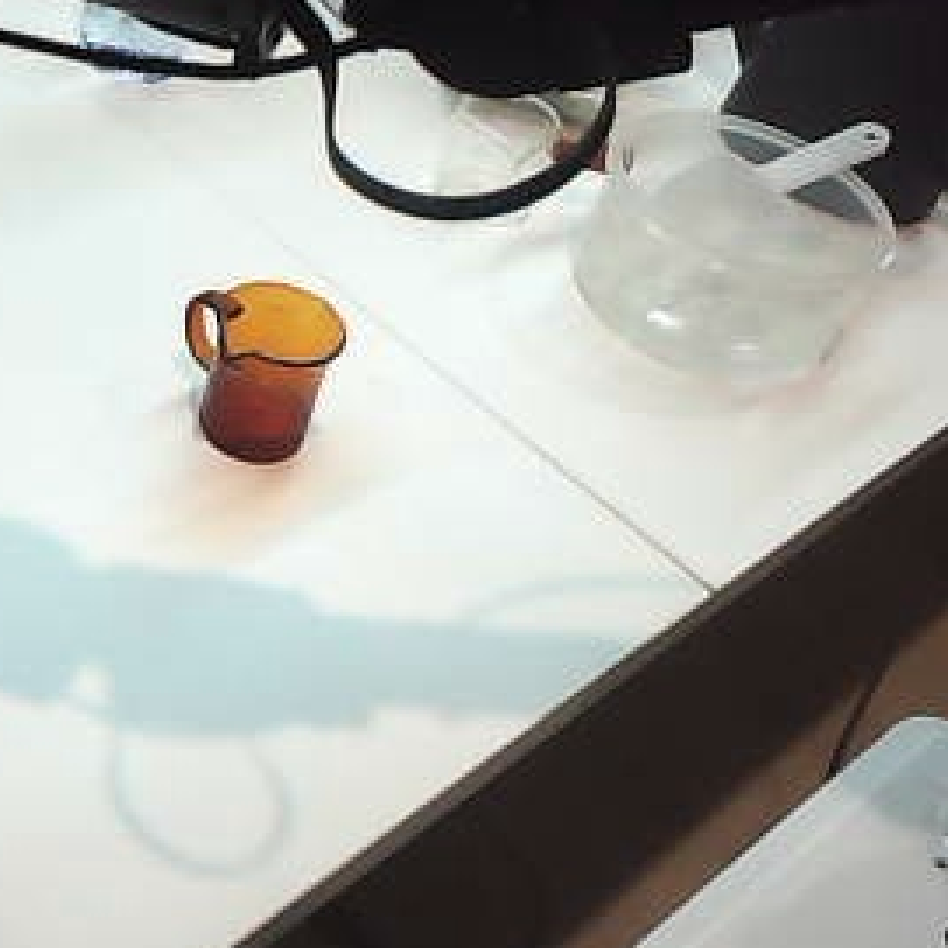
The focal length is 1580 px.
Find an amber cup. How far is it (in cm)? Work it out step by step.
Pixel: (271, 337)
Endpoints: (265, 281), (265, 460)
Size in the image = 460 - 281 = 179 px
Actual size: about 8.0 cm
Depth = focal length * actual size / size in the image = 1580 * 8.0 / 179 = 70.6 cm
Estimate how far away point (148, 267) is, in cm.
80.6
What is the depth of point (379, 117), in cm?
96.5
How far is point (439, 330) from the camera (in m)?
0.820
